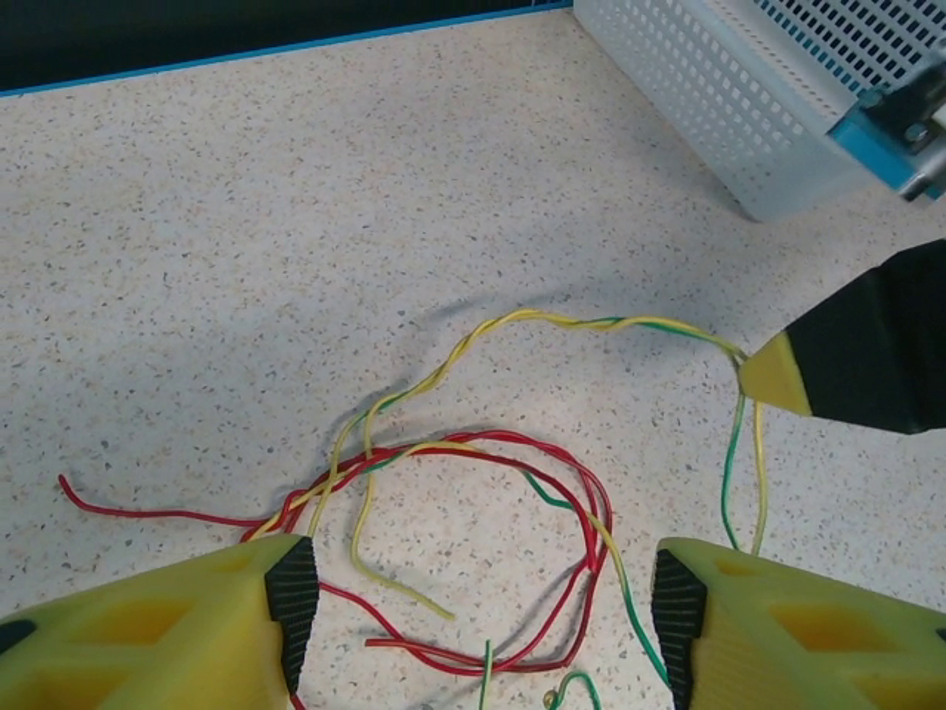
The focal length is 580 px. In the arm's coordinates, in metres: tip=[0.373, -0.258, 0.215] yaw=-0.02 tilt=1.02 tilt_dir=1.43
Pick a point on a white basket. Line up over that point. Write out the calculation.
White basket: at (754, 80)
Spot straight below the gripper: (396, 646)
Offset right in the picture ≈ 0.193 m
Offset up in the picture ≈ 0.318 m
Picture right, in the arm's axes = (cos(yaw), sin(yaw)) = (cos(-0.02), sin(-0.02)) = (1.000, -0.020)
Picture up, in the arm's axes = (-sin(yaw), cos(yaw)) = (0.020, 1.000)
Move = offset right × picture right + offset up × picture up = 0.193 × (1.000, -0.020) + 0.318 × (0.020, 1.000) = (0.199, 0.314) m
Target = tip + move = (0.373, -0.258) + (0.199, 0.314) = (0.572, 0.056) m
Length of the move = √(0.199² + 0.314²) = 0.372 m
Lined up to begin with (within 0.02 m)? 0.372 ≥ 0.02, so no
